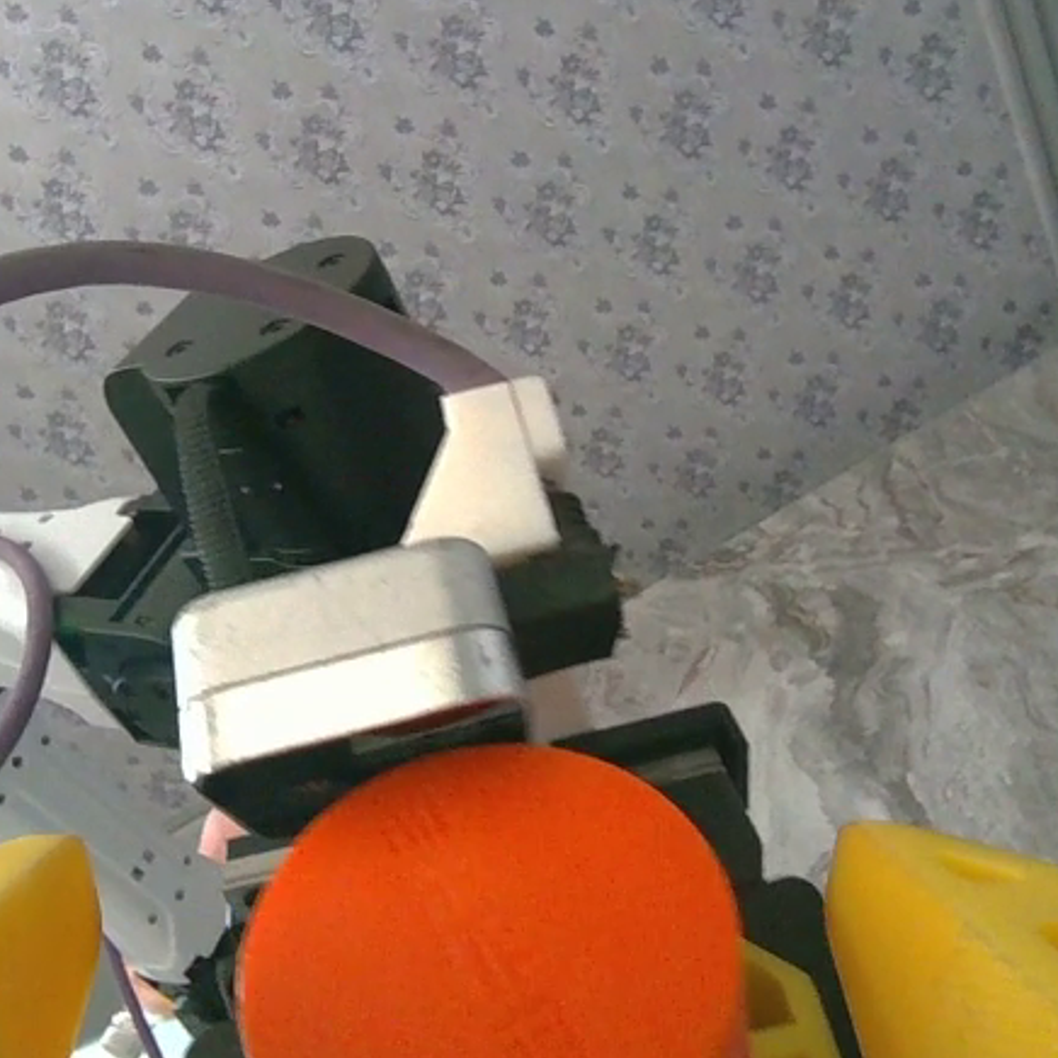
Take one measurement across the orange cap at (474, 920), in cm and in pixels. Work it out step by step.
Real span ≈ 4.7 cm
Endpoints: (253, 920), (736, 920)
Span in the image = 736 - 253 = 483 px
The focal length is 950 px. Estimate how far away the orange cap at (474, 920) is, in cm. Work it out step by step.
Depth = focal length · real span / span in the image = 950 · 4.7 / 483 = 9.2 cm
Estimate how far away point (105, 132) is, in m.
0.65
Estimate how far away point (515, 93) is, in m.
0.67
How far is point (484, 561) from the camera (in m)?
0.12
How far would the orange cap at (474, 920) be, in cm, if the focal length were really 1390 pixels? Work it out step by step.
Depth = focal length · real span / span in the image = 1390 · 4.7 / 483 = 13.5 cm
